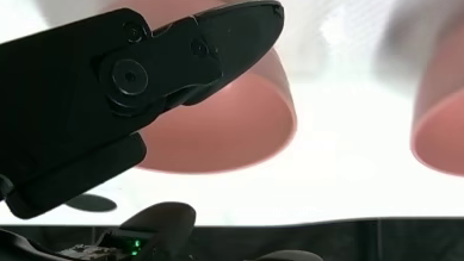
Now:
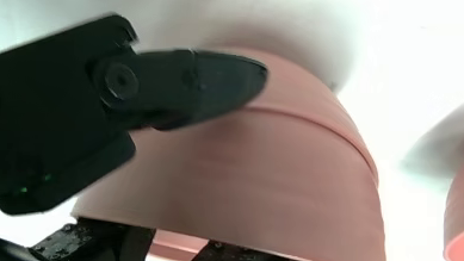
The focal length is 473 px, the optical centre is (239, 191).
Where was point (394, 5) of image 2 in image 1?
out of view
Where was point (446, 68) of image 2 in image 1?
out of view
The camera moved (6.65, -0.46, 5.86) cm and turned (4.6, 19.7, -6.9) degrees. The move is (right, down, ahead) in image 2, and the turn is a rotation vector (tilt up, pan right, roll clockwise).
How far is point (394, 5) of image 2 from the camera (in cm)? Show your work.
In image 1: out of view, so can't triangulate
Depth ≈ 18.6 cm
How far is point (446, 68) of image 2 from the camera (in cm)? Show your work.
In image 1: out of view, so can't triangulate
Depth ≈ 22.2 cm
